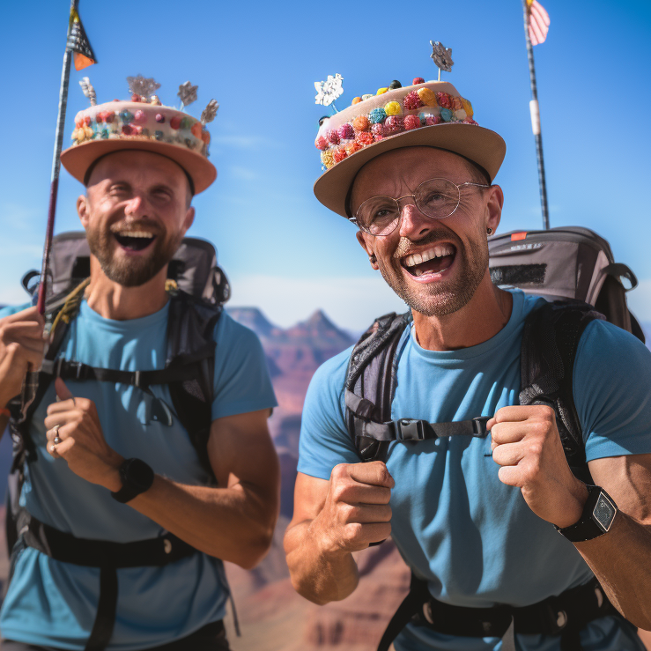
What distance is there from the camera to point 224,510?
2.88 m

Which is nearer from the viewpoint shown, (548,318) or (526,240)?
(548,318)

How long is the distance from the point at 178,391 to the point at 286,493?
223 feet

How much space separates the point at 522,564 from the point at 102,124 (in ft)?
10.00

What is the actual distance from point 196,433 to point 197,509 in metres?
0.40

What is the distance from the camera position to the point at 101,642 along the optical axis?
2959 mm

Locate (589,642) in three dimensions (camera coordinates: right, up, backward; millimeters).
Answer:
(1030, -1233, -2458)

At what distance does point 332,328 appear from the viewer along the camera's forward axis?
7437 cm

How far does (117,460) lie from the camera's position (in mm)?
2708

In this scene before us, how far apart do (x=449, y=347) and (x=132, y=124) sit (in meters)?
2.17

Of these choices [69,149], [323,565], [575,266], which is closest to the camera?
[323,565]

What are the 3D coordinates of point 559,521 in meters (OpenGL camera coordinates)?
(0.68, -0.57, -1.80)

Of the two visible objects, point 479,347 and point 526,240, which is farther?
point 526,240

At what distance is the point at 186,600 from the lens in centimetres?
312

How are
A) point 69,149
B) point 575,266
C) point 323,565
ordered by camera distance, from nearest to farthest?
1. point 323,565
2. point 575,266
3. point 69,149

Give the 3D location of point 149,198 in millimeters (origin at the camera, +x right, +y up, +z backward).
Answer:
(-991, 715, -3325)

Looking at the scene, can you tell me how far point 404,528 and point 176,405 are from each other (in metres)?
1.28

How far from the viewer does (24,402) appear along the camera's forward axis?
9.74 feet

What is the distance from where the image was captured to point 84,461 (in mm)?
2611

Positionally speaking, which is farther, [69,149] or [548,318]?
[69,149]

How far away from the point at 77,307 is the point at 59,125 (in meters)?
1.02

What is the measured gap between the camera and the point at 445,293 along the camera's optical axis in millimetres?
2415

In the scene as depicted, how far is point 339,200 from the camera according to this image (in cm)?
286
